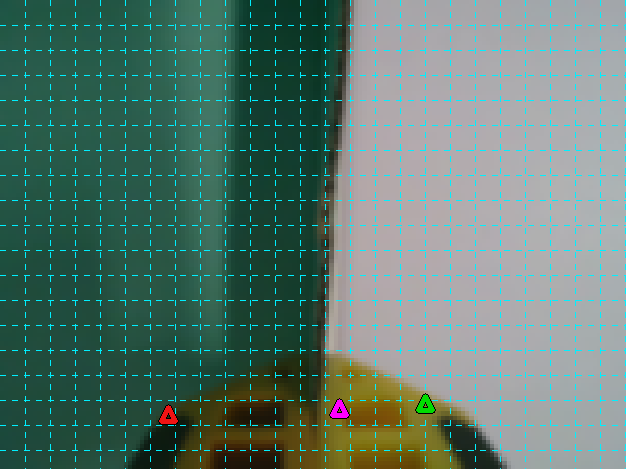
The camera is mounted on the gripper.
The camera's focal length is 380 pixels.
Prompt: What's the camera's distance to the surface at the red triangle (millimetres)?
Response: 65

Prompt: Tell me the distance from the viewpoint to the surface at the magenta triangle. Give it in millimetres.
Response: 67

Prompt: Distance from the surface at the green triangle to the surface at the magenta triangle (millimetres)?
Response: 15

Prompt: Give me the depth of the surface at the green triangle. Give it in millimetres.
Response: 68

